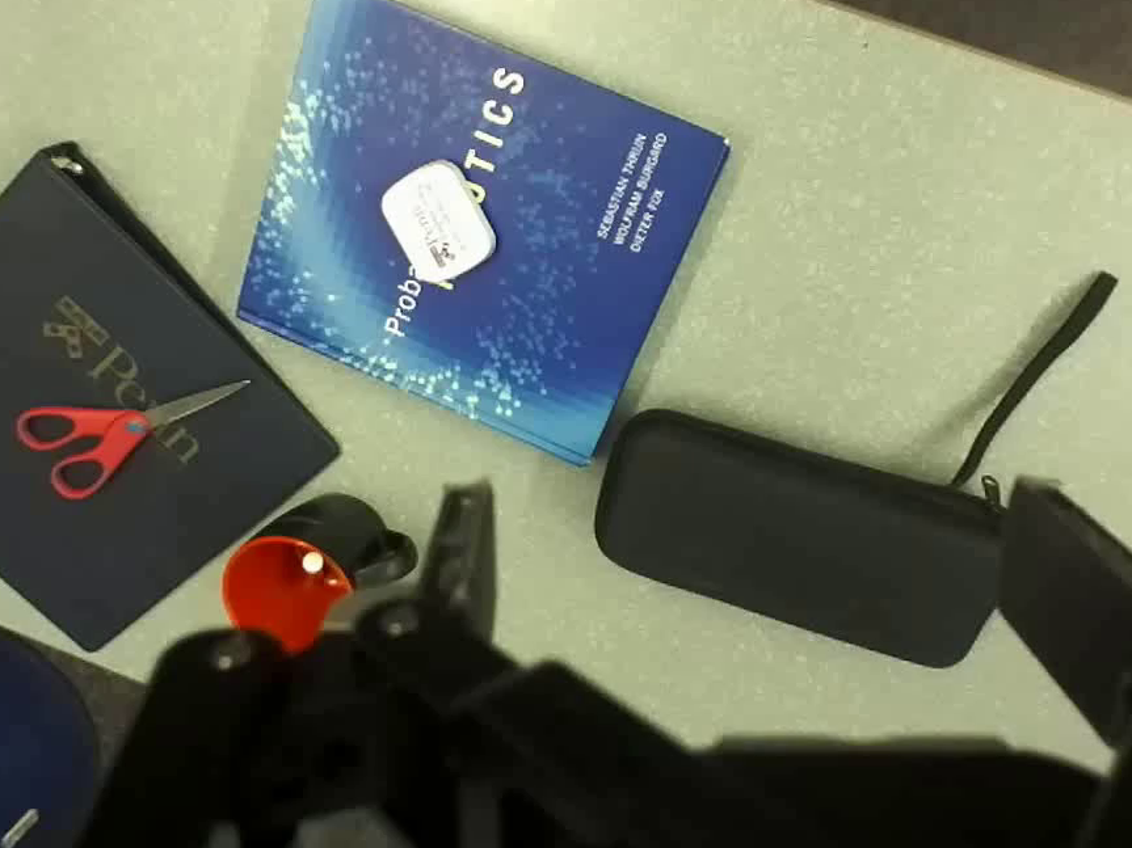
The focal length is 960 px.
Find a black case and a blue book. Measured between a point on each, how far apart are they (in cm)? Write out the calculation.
Black case: at (803, 539), depth ≈ 54.9 cm
Blue book: at (560, 264), depth ≈ 54.0 cm
Offset in the image plane ≈ 20.8 cm
Depth offset = 54.9 − 54.0 = 0.9 cm
Straight-line distance = √(offset in the image plane² + depth offset²) = √(20.8² + 0.9²) = 20.8 cm
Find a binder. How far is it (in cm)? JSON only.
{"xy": [109, 552], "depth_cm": 70.0}
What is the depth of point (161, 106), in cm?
58.9
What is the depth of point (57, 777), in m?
1.780
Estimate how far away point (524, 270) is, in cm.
54.5
